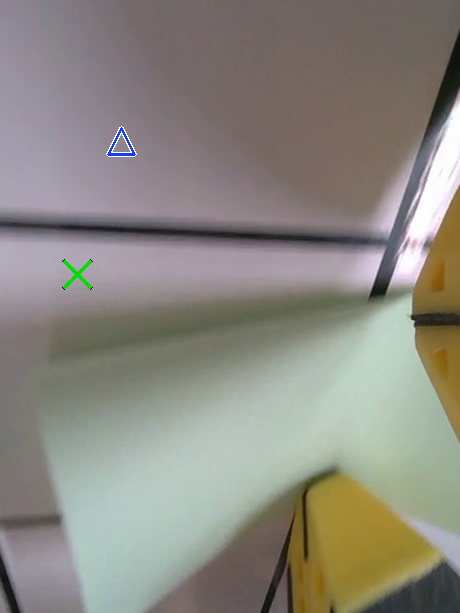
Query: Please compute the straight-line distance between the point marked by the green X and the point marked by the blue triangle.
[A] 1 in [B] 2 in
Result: A
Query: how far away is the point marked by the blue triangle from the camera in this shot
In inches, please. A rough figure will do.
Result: 3 in
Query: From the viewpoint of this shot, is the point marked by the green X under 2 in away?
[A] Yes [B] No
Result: B
